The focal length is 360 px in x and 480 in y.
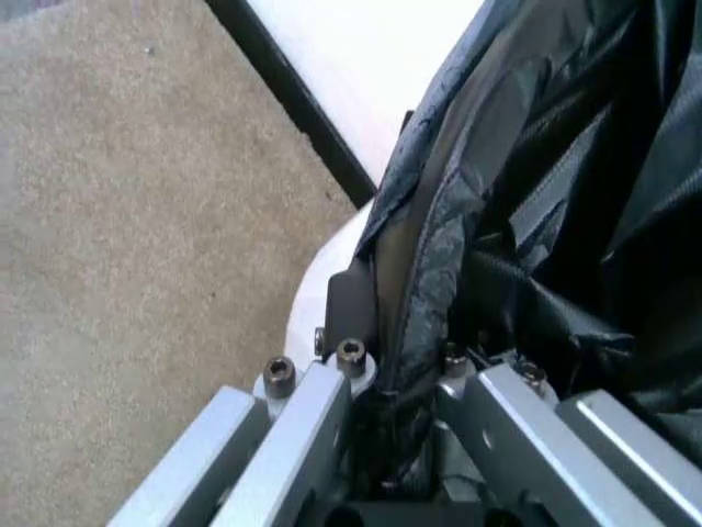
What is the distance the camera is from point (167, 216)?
1.334ft

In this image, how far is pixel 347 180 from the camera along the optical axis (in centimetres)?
55.0

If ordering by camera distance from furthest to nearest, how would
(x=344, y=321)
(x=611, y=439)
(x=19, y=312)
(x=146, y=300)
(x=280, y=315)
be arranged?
(x=280, y=315), (x=146, y=300), (x=19, y=312), (x=344, y=321), (x=611, y=439)

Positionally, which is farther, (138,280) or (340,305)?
(138,280)

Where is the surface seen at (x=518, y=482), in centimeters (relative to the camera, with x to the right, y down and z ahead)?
(3.5, 3.3, 7.3)

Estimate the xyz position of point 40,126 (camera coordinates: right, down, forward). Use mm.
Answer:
(-315, -108, 358)

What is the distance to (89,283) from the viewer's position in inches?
13.64

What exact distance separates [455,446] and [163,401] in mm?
343

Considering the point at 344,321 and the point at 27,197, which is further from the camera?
the point at 27,197

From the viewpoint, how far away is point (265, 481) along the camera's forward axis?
6.3 cm

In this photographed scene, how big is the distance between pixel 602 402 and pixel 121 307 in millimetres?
400

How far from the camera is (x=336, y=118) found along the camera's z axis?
0.512 m

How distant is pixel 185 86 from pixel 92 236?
19.3cm

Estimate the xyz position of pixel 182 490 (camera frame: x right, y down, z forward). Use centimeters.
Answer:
(-3.0, 3.0, 6.3)

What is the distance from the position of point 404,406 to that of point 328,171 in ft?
1.589

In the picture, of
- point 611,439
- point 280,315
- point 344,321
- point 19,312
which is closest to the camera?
point 611,439

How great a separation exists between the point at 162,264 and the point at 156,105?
0.157 meters

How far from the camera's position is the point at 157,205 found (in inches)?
15.88

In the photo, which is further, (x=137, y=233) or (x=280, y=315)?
(x=280, y=315)

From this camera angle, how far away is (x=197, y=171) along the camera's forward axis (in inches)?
17.37

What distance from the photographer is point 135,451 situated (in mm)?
331

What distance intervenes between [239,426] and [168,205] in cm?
39.1

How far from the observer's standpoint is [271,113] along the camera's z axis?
52.6cm
